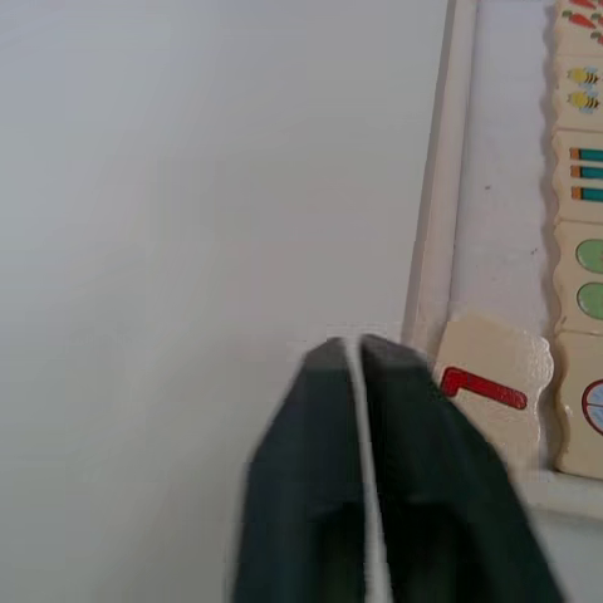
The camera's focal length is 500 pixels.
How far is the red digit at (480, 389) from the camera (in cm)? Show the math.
Actual size ≈ 2.0 cm
Edges: (441, 379), (526, 401)
Size in pixels = sqrt((526 - 441)^2 + (401 - 379)^2) = 88 px
Depth = focal length * actual size / size in pixels = 500 * 2.0 / 88 = 11.4 cm
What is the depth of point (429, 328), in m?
0.13
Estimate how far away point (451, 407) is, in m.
0.07
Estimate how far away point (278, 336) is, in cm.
13.6
